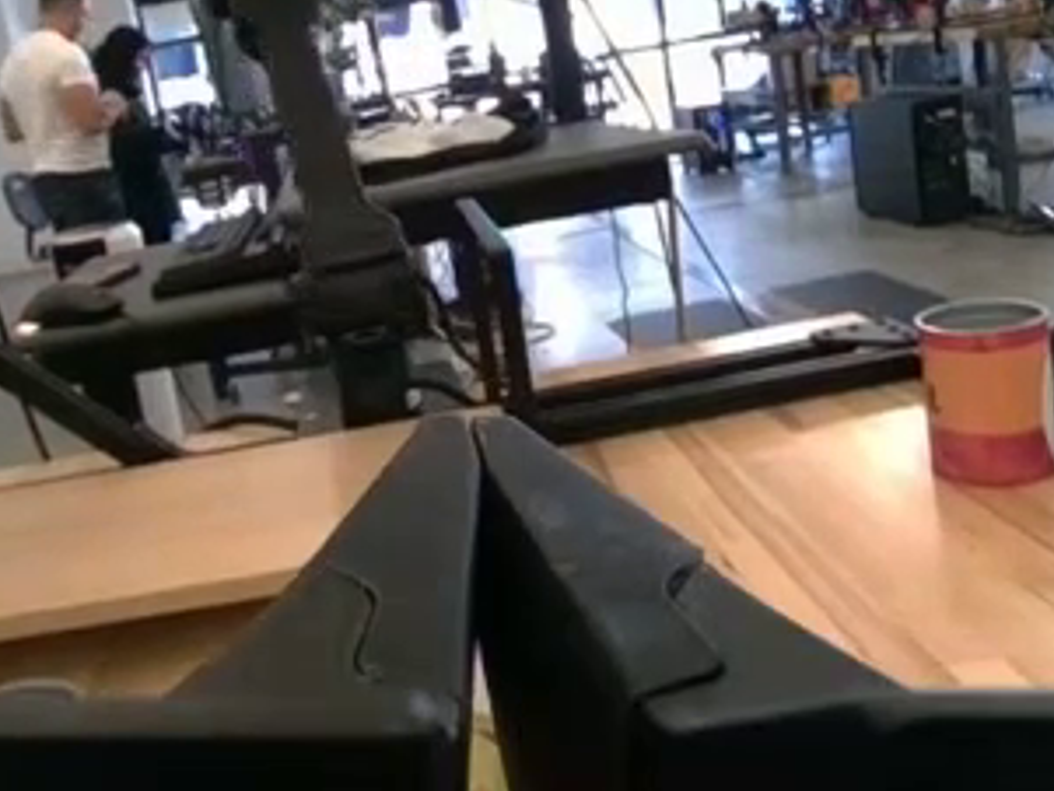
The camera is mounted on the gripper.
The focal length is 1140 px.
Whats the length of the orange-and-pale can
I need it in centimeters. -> ~10 centimeters.
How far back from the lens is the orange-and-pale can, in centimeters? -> ~59 centimeters.
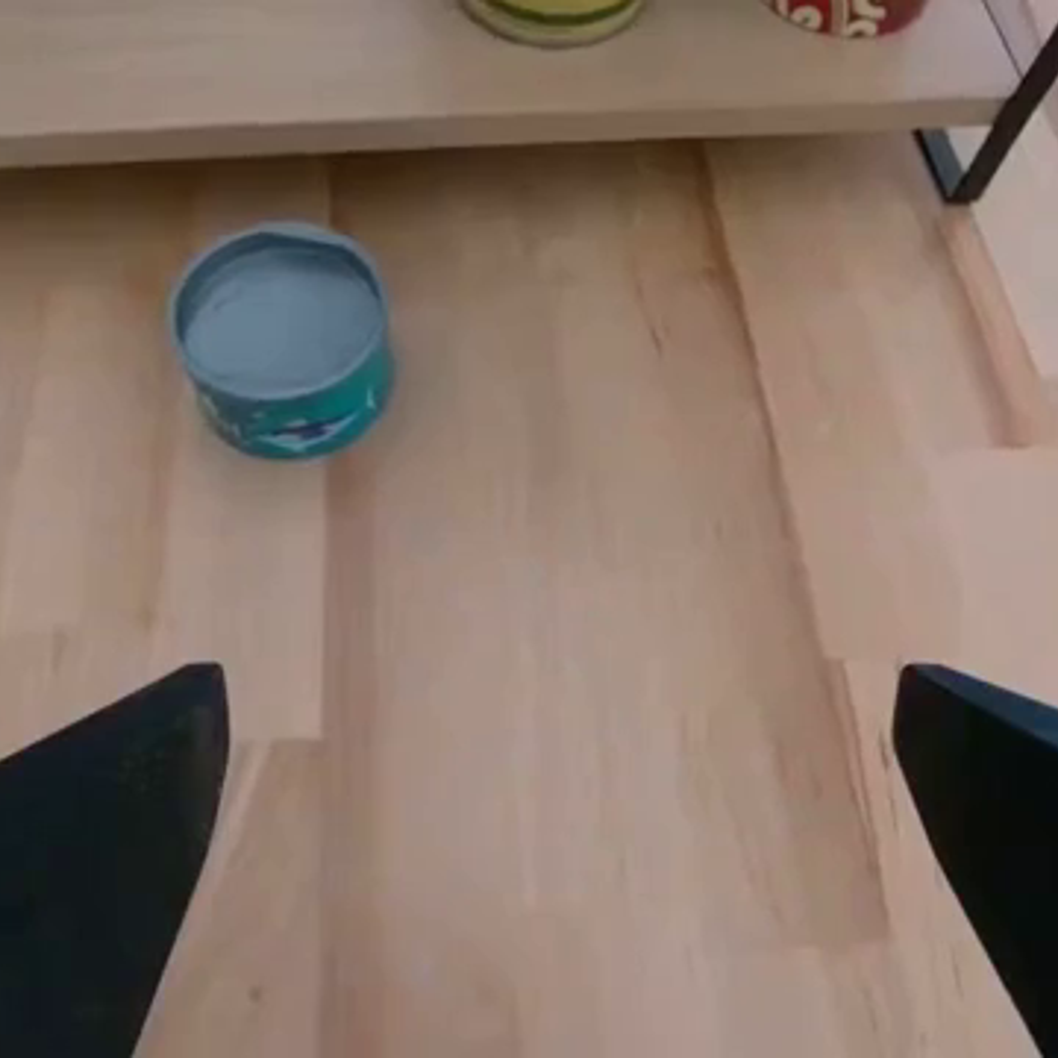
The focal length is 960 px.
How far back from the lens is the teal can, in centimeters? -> ~28 centimeters.
